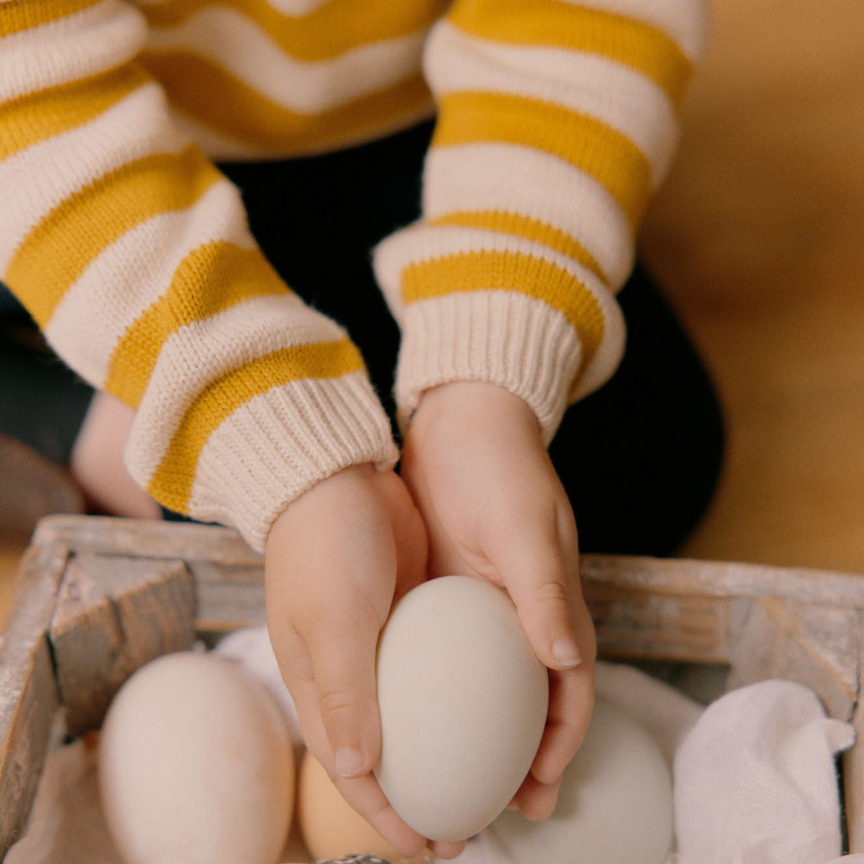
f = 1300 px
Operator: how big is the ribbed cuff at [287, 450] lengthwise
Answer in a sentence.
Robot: Lengthwise, the ribbed cuff at [287, 450] comes in at around 6.6 centimetres.
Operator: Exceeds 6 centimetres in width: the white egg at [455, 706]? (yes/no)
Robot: no
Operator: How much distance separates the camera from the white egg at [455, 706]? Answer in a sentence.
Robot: The image puts the white egg at [455, 706] at a depth of 35.6 centimetres.
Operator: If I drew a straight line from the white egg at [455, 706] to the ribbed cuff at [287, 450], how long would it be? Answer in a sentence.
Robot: The vector from the white egg at [455, 706] to the ribbed cuff at [287, 450] has a length of 9.3 centimetres.
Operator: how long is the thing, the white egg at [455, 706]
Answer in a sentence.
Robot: The real-world length of the white egg at [455, 706] comes to approximately 7.2 centimetres.
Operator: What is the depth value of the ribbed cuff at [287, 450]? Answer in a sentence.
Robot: The ribbed cuff at [287, 450] appears at a camera distance of 39.3 centimetres.
